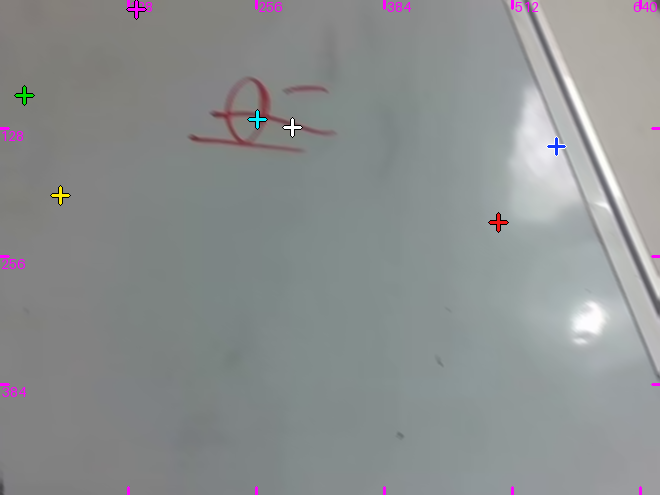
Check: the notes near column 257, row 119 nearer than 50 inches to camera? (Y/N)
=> Y
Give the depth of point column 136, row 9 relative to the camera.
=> around 21.7 inches
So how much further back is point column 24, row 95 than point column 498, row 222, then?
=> around 3.1 inches
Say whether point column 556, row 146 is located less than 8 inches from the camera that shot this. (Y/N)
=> N
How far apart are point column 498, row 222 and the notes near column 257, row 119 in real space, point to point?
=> around 5.6 inches
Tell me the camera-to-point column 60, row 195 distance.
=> around 18.3 inches
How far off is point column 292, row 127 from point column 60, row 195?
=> around 4.9 inches
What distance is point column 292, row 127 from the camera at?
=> around 19.0 inches
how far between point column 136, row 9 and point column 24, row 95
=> around 3.5 inches
